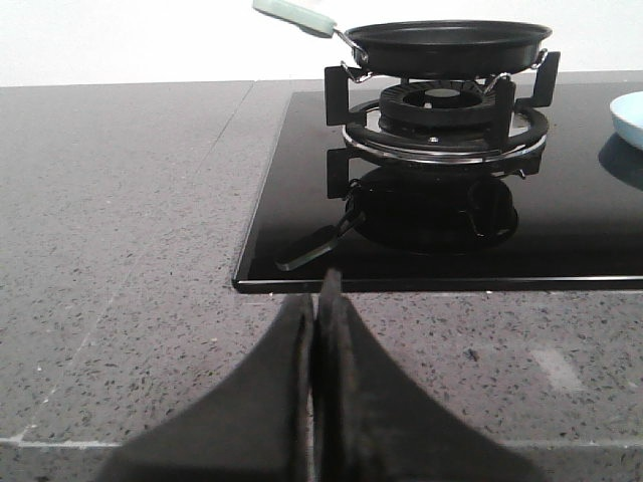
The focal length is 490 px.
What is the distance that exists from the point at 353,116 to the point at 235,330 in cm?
26.1

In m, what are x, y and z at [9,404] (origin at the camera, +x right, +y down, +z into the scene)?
(-0.120, 0.071, 0.189)

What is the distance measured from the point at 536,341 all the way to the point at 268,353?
158 mm

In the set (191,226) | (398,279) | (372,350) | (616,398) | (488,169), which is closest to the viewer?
(372,350)

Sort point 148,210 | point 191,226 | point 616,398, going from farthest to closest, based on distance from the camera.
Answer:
point 148,210, point 191,226, point 616,398

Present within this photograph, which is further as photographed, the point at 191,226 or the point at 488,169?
the point at 488,169

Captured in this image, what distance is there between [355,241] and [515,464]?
228 mm

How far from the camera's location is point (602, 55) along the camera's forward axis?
682 millimetres

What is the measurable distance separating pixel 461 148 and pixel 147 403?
28.2 cm

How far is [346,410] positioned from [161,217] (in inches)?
11.00

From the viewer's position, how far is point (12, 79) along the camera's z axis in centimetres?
70.0

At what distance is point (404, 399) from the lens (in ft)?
0.241

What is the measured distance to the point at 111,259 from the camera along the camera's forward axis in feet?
0.923

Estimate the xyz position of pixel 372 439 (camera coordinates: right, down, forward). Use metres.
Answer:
(0.006, 0.027, 0.061)

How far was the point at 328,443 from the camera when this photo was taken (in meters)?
0.086

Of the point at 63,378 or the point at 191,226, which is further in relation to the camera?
the point at 191,226

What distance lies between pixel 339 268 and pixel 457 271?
61 millimetres

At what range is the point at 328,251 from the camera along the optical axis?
27.6 cm

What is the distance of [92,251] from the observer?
290mm

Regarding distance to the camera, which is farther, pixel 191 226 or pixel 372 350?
pixel 191 226

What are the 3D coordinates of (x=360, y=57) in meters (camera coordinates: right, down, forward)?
(0.030, -0.127, 0.389)

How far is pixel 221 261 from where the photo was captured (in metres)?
0.275

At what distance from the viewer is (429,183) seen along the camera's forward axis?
34.9 cm
